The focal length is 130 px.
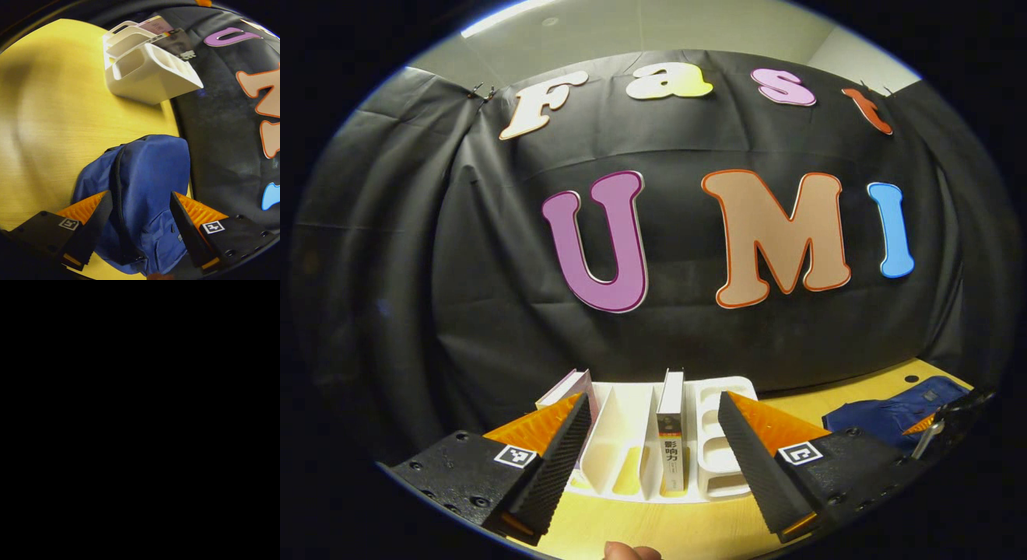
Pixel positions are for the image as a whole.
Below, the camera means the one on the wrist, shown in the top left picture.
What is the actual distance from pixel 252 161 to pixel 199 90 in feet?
1.263

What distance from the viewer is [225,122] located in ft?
1.246

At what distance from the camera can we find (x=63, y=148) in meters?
0.163

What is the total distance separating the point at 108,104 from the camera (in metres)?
0.249

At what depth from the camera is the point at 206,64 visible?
0.379 m

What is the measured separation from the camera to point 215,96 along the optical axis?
1.288 feet

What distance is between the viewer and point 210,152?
43.1cm

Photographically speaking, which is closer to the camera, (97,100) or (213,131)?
(97,100)

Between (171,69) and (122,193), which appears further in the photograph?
(171,69)

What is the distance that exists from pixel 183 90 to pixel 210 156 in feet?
1.004

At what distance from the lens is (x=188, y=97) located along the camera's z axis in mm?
484

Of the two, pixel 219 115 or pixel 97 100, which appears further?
pixel 219 115

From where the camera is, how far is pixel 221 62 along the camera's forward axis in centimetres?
33.1

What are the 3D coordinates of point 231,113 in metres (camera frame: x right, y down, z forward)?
(0.332, -0.114, 0.358)

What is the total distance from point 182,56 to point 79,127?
39.1 centimetres

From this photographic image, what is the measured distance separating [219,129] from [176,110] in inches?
8.58

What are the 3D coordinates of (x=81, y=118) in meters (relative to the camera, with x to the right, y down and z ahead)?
(-0.102, -0.042, 0.197)
